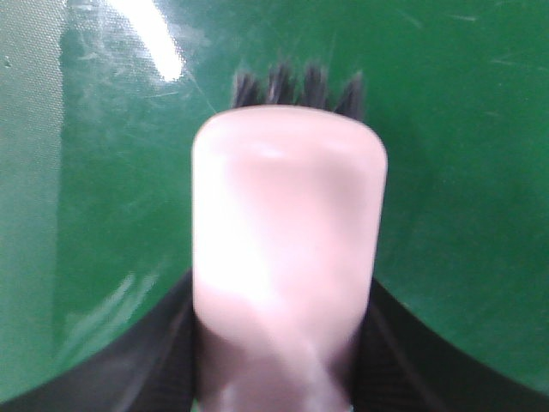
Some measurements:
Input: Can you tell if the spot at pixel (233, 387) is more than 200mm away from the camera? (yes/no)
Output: no
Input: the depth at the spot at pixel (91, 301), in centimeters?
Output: Looks like 22.8cm.
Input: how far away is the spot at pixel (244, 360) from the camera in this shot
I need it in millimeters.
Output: The camera is 99mm from the spot at pixel (244, 360).
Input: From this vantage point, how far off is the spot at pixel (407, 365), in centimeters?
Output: Depth: 8.0cm.
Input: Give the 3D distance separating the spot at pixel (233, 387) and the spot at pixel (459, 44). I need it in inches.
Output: roughly 6.5in
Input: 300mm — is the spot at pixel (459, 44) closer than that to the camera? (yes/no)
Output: yes
